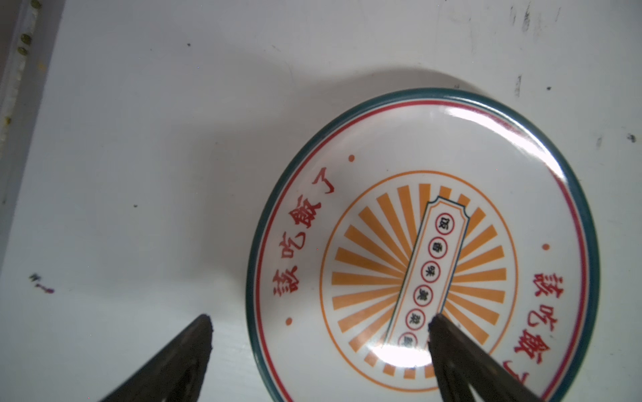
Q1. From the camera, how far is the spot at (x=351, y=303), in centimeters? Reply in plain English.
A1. About 12.1 cm from the camera.

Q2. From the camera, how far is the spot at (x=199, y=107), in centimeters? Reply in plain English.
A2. About 11.4 cm from the camera.

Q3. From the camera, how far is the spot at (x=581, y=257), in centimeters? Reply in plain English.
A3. About 12.4 cm from the camera.

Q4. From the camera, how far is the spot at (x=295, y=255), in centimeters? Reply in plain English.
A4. About 11.3 cm from the camera.

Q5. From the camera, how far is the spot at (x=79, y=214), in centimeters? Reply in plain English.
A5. About 11.0 cm from the camera.

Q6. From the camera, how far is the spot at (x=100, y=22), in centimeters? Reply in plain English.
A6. About 10.9 cm from the camera.

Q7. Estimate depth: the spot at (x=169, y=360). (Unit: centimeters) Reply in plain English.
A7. 6.9 cm from the camera.

